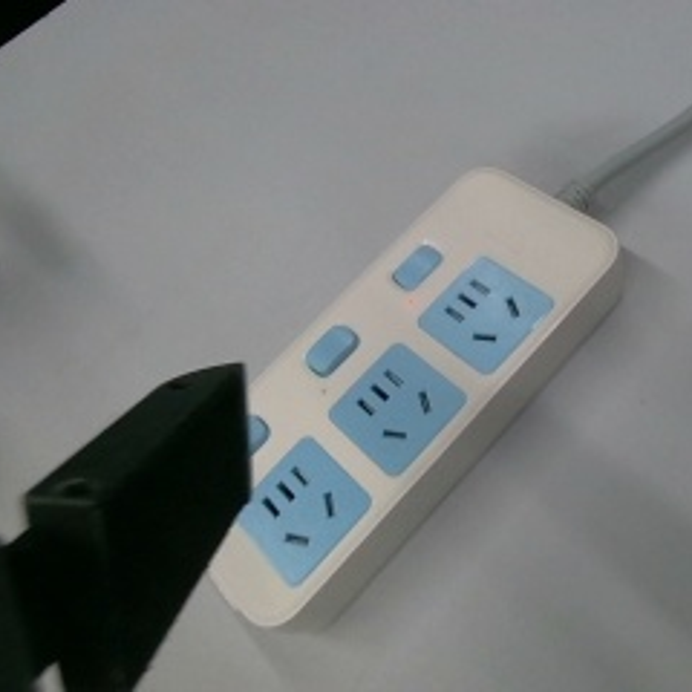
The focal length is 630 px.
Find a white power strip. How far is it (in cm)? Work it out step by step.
Location: (396, 390)
Edge pixels: (219, 585), (561, 202)
Size in pixels = sqrt((561 - 219)^2 + (585 - 202)^2) = 513 px
Real size ≈ 16.6 cm
Distance = focal length * real size / size in pixels = 630 * 16.6 / 513 = 20.4 cm
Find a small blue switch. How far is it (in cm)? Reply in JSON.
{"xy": [335, 344], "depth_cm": 21.3}
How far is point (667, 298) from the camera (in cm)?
22.6
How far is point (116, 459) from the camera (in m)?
0.068
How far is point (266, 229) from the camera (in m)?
0.292
